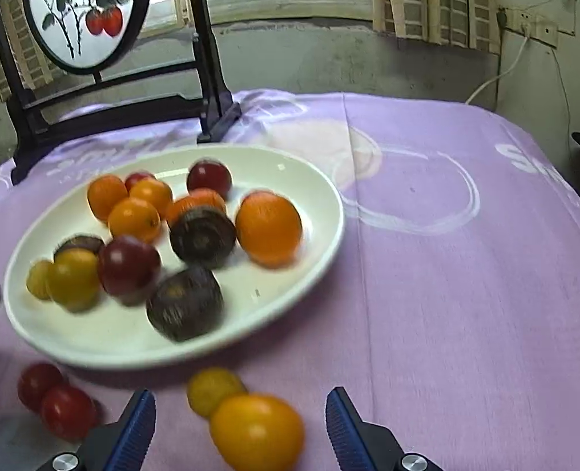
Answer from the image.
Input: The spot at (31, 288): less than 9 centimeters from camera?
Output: no
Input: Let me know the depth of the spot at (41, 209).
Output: 33.4 centimeters or so.
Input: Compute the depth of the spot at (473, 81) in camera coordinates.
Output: It's about 88.1 centimeters away.
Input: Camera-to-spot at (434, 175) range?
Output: Roughly 31.9 centimeters.
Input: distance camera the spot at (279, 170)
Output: Maybe 30.6 centimeters.
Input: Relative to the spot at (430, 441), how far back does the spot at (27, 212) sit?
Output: The gap is 20.0 centimeters.
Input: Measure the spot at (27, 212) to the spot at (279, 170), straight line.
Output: 30.0 centimeters
